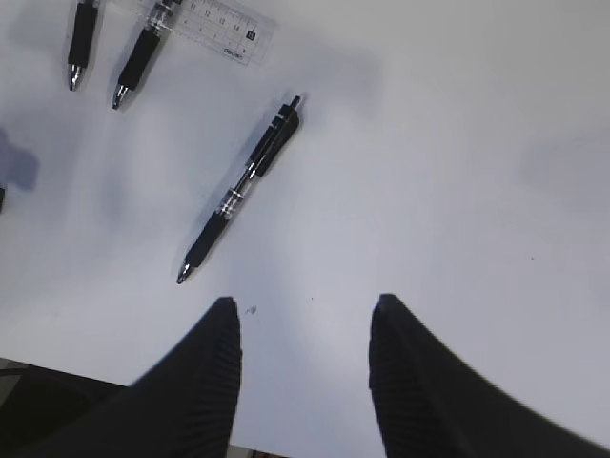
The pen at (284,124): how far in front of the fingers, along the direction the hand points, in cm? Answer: About 19.9 cm.
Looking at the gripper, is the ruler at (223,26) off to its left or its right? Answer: Left.
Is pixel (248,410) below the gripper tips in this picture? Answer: Yes.
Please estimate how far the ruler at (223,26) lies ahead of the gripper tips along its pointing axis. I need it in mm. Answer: About 223 mm.
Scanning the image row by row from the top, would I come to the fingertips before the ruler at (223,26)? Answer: No.
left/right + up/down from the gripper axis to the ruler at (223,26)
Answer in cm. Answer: Left by 4.6 cm, then up by 5.6 cm.
